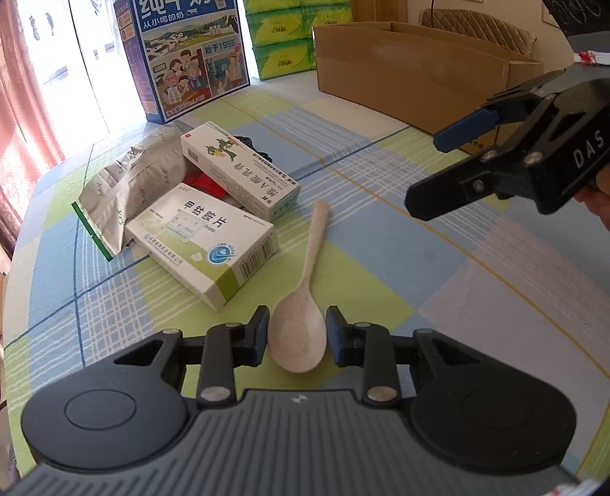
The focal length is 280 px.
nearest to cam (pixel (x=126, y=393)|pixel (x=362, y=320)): pixel (x=126, y=393)
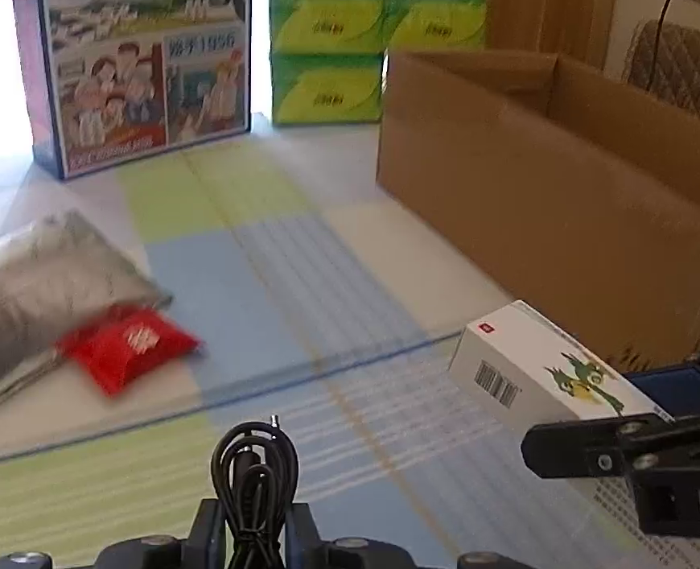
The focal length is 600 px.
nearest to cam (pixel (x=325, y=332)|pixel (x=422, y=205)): pixel (x=325, y=332)
